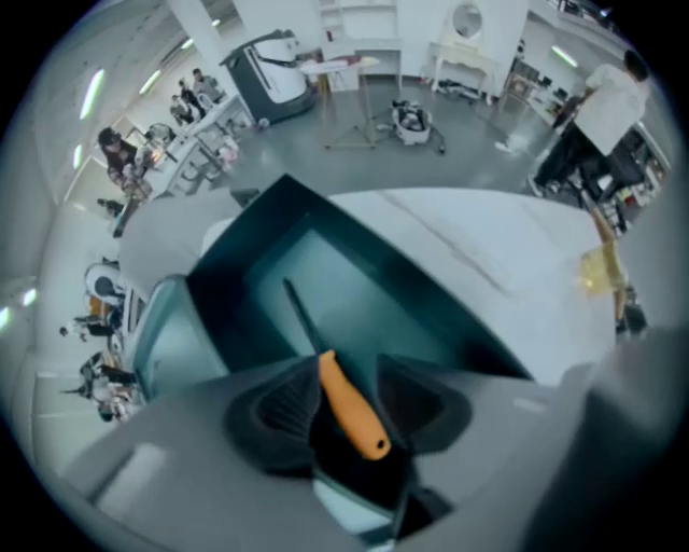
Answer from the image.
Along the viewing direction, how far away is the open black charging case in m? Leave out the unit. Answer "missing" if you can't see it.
missing

Point to a screwdriver, then give the depth in m. Answer "missing" if you can't see it.
351,406, 0.097m

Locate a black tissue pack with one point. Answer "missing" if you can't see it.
missing

